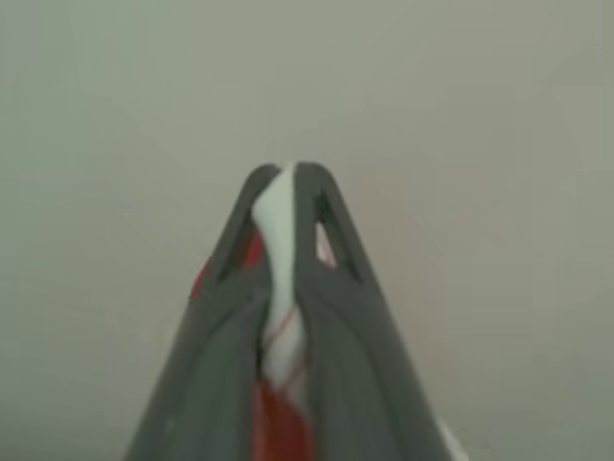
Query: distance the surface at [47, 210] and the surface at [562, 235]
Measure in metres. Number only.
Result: 0.25
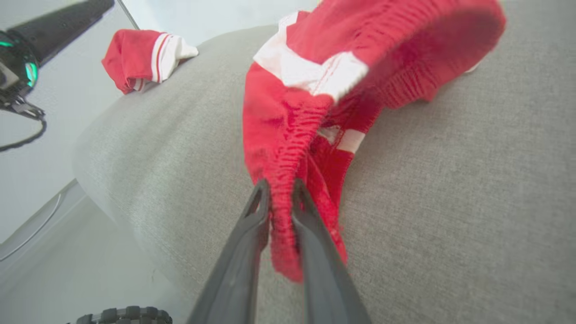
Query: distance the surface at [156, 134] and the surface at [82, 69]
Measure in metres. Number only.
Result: 0.89
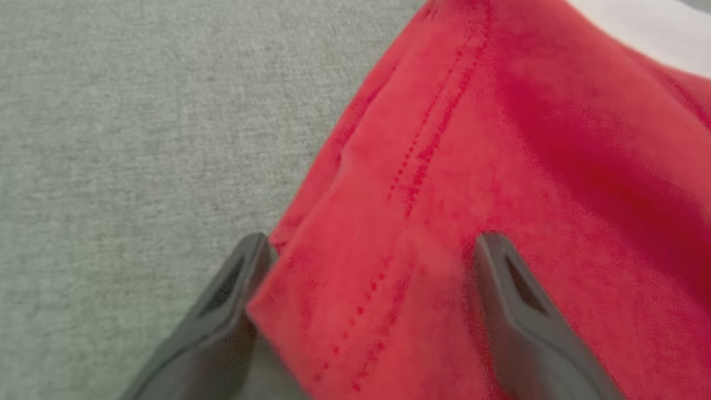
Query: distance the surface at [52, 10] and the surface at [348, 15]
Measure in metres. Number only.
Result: 0.08
